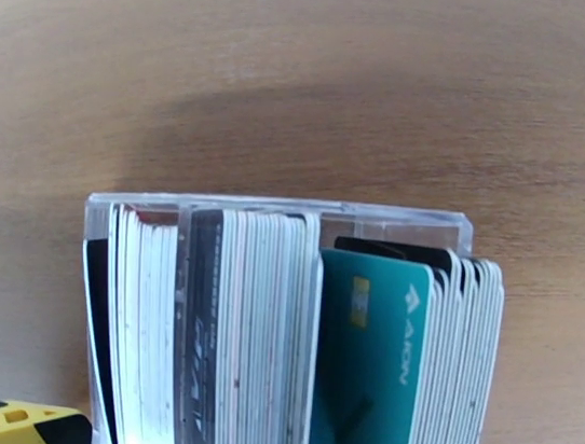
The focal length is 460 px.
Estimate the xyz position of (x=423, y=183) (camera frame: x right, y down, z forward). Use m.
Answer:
(0.045, -0.014, 0.153)

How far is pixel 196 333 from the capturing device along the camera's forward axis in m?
0.101

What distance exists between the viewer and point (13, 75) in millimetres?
175

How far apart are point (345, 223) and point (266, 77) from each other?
0.061 metres

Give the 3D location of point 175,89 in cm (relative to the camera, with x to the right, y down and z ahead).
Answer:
(-4.5, -5.1, 16.5)

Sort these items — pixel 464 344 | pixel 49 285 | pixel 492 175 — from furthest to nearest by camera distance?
pixel 49 285, pixel 492 175, pixel 464 344

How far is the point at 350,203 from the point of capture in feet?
0.510

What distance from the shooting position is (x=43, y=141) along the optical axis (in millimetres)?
172

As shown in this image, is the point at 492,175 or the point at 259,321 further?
the point at 492,175

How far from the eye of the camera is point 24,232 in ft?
0.567

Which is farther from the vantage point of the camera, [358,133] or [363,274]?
[358,133]

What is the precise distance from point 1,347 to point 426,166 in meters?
0.201

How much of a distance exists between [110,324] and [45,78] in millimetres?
132

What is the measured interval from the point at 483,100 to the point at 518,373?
0.335 feet

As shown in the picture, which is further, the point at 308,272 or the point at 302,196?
the point at 302,196

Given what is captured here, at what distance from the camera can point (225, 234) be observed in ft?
0.303

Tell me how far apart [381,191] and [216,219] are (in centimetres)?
7.6

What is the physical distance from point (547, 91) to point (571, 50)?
2.5 centimetres

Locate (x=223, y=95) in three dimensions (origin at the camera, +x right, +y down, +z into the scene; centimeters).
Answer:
(-2.5, -4.7, 16.2)

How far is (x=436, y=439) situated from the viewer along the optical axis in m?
0.079

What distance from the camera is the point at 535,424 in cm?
14.6

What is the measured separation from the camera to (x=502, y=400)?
148 mm

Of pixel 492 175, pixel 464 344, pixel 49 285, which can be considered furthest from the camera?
pixel 49 285
